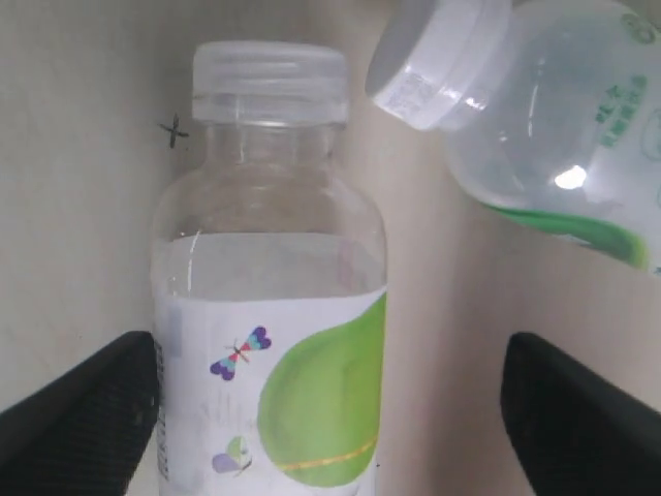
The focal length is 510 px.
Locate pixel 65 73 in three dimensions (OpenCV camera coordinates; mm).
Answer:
(-78, -45, 152)

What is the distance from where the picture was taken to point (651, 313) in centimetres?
21.4

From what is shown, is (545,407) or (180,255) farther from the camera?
(180,255)

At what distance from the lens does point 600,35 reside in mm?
119

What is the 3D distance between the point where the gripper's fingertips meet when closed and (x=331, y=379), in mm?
5

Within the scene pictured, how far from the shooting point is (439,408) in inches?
8.06

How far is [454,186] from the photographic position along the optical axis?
0.183 m

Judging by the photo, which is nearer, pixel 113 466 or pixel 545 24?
pixel 113 466

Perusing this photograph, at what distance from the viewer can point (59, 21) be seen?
14.8 centimetres

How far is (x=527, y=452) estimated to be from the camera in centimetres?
9.7

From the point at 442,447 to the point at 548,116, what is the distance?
14.6cm

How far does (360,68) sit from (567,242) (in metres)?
0.105

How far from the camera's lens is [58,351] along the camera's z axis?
171 millimetres

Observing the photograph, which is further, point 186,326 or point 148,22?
point 148,22

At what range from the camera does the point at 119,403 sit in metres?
0.088

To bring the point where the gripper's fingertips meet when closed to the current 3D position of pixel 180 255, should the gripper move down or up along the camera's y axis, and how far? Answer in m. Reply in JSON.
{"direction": "up", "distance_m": 0.025}

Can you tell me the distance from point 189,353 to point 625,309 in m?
0.181

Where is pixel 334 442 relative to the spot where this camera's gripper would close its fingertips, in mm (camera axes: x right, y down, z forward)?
(2, 21, 6)

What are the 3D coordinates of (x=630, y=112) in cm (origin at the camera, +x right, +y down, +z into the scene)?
(7.0, -2.7, 11.9)

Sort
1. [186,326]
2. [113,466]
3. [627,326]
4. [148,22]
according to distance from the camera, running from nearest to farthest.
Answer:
[113,466] → [186,326] → [148,22] → [627,326]

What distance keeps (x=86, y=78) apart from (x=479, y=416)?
0.621 feet

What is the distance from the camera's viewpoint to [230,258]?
116 millimetres

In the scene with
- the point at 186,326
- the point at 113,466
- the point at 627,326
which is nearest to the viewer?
the point at 113,466

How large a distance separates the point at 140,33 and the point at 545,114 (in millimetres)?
116

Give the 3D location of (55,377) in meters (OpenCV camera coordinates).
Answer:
(-0.092, 0.050, 0.173)

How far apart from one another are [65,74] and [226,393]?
0.345 ft

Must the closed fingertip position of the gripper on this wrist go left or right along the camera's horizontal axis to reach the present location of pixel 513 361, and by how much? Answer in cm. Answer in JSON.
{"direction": "right", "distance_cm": 3.7}
